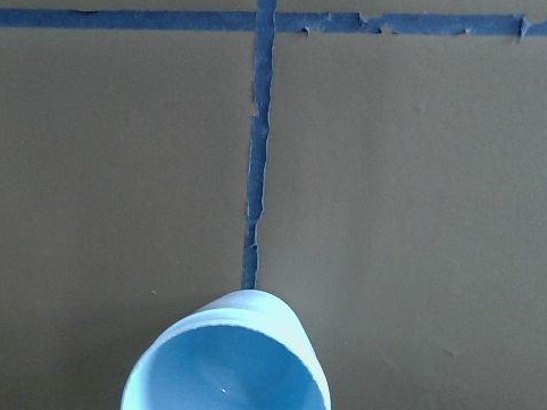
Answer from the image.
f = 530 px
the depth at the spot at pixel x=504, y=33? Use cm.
Its depth is about 26.6cm.
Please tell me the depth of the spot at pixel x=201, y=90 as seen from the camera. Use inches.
Somewhere near 10.9in.
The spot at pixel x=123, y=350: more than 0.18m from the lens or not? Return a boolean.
True
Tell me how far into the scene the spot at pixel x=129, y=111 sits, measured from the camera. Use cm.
Close to 28.0cm.
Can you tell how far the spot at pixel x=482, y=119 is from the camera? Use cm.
It's roughly 26.9cm from the lens.
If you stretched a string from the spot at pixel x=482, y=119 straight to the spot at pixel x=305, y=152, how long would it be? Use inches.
Approximately 3.5in.
